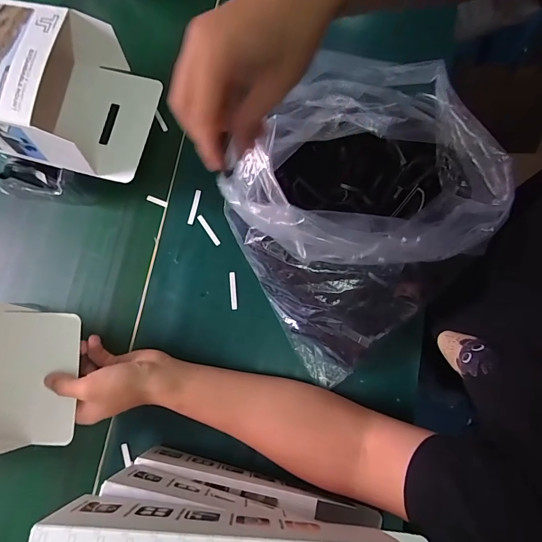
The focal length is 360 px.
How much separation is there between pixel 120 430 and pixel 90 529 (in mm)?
229

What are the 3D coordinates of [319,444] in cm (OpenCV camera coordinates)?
(4.6, 16.7, 34.3)

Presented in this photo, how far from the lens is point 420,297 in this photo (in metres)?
0.373

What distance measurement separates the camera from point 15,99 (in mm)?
349

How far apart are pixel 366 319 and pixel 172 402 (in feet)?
0.705

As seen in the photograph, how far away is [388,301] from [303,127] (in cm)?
20.2

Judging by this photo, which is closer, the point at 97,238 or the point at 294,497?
the point at 294,497

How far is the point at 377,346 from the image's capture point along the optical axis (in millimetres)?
391

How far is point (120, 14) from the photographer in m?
0.550

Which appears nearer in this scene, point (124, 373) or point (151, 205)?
point (124, 373)

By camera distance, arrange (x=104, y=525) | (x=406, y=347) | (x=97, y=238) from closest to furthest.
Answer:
(x=104, y=525) → (x=406, y=347) → (x=97, y=238)

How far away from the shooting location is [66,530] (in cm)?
19.9

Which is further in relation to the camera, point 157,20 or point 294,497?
point 157,20

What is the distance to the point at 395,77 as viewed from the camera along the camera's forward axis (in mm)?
387

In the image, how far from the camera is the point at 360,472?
1.067 ft

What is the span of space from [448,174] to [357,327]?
0.600ft

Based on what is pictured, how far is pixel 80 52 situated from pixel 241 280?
12.93 inches

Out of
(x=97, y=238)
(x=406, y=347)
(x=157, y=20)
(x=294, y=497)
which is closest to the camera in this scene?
(x=294, y=497)

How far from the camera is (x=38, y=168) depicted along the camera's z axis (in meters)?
0.415

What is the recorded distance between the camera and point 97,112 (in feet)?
1.498

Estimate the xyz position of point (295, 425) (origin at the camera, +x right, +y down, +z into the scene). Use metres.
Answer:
(0.025, 0.153, 0.355)

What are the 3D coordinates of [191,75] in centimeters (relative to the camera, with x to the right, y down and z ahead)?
(-5.0, -12.4, 22.6)

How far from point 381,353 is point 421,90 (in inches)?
11.59
